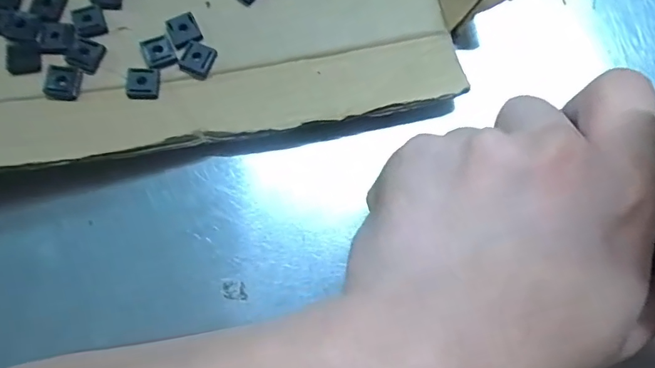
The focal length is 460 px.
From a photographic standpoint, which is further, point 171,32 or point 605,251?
point 171,32

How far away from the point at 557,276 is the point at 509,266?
0.048ft

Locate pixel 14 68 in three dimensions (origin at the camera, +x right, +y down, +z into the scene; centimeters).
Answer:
(-13.3, -4.9, 19.5)

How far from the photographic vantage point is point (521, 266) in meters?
0.122

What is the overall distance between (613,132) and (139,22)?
0.194 meters

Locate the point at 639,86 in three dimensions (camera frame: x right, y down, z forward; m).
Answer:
(0.104, -0.033, 0.153)

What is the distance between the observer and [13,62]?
0.196 m

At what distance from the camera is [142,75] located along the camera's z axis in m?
0.201

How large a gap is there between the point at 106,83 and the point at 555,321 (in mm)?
195

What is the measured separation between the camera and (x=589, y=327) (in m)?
0.131

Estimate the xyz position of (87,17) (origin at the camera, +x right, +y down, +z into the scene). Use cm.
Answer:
(-10.8, -7.5, 20.6)

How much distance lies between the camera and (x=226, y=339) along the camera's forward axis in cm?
22.0

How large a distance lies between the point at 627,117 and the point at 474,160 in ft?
0.178

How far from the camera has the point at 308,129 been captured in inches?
7.66

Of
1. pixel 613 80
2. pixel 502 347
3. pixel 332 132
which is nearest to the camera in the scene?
pixel 502 347

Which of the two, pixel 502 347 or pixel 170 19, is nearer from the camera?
pixel 502 347

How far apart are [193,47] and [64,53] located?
0.055 m

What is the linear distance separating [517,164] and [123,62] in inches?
6.65

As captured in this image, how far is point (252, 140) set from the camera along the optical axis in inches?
7.62

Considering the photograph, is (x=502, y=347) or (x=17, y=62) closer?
(x=502, y=347)

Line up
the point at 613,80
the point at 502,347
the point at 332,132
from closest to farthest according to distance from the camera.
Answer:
the point at 502,347, the point at 613,80, the point at 332,132

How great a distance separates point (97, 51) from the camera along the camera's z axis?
20.4 centimetres

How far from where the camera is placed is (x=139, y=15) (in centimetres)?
20.9
